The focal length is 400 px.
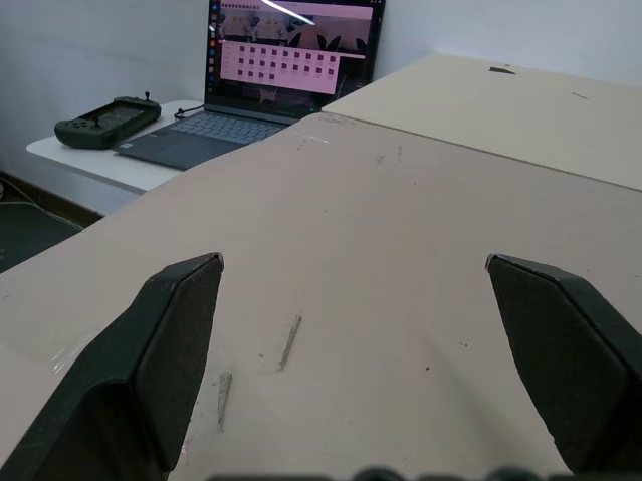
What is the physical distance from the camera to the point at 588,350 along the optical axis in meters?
0.066

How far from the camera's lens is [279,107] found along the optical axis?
2.495 ft

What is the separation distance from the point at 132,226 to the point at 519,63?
25.45 inches

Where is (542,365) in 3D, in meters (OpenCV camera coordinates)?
(0.044, 0.025, 0.079)

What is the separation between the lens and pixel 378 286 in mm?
171

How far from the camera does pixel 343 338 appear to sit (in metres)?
0.145

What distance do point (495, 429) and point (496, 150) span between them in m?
0.259

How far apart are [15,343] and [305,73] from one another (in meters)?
0.690

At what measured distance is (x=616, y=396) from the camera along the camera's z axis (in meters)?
0.060

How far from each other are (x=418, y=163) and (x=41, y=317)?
0.242 meters

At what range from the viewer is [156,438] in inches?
2.48

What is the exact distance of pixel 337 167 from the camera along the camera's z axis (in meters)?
0.269

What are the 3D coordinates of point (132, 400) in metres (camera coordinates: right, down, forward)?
(-0.028, 0.024, 0.058)

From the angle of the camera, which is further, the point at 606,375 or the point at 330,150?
the point at 330,150

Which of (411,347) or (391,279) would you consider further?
(391,279)

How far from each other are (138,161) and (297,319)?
1.809 ft

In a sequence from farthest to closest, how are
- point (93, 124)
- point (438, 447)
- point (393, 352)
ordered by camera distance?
point (93, 124) > point (393, 352) > point (438, 447)

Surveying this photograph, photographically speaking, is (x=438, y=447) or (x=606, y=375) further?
(x=438, y=447)

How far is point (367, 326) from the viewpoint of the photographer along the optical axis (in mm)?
151

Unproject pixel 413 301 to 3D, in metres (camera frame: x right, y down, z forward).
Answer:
(0.038, 0.026, 0.165)

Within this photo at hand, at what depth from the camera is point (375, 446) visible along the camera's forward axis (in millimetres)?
113

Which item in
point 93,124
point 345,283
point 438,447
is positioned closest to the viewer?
point 438,447

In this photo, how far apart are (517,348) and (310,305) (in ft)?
0.275
